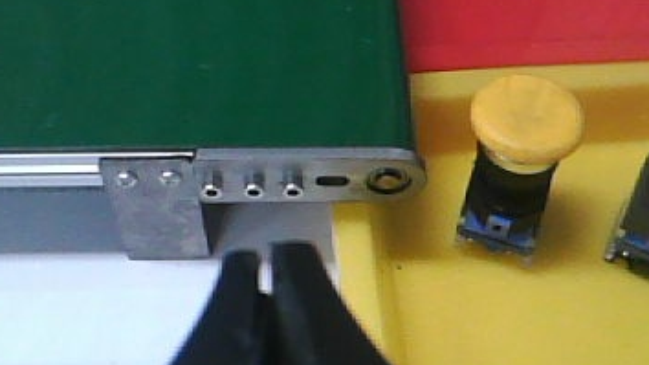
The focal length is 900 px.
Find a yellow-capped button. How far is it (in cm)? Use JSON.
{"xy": [527, 120], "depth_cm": 30.8}
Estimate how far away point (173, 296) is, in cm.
35.6
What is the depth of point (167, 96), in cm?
33.0
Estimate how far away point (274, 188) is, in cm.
31.9
